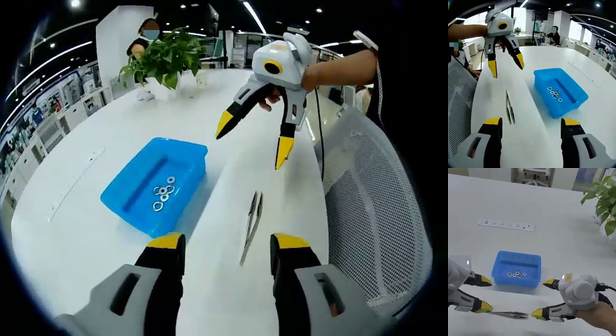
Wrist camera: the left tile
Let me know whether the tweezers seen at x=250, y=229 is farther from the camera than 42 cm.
No
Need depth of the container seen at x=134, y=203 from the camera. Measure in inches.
8 in
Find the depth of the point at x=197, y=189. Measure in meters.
0.25 m
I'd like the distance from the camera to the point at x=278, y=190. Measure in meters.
0.25 m
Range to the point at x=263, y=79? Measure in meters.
0.20 m
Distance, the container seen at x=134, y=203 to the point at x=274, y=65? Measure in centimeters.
30 cm
